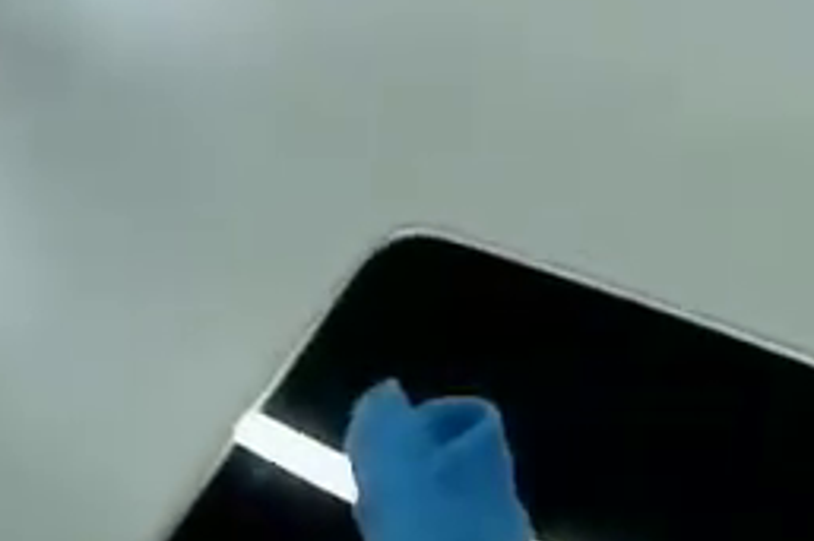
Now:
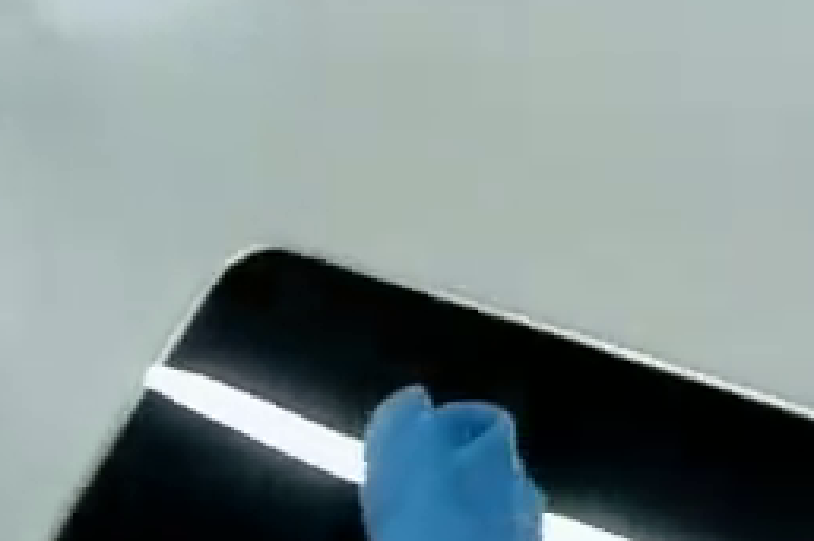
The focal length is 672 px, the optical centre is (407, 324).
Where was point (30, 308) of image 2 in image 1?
[102, 285]
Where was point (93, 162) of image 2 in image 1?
[174, 141]
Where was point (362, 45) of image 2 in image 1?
[472, 50]
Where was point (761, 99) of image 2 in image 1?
out of view
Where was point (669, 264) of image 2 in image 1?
[797, 284]
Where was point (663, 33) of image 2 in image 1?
[769, 68]
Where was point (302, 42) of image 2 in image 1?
[406, 41]
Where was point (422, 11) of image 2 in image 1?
[531, 23]
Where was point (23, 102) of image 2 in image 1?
[86, 78]
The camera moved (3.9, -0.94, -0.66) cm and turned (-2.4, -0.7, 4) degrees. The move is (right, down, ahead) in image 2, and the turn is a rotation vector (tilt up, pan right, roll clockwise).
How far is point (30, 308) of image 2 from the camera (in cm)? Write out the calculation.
Match in image 1: (102, 285)
Lens distortion: too large to triangulate
Depth ≈ 23.2 cm
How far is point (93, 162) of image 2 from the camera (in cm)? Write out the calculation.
Match in image 1: (174, 141)
Lens distortion: too large to triangulate
Depth ≈ 27.0 cm
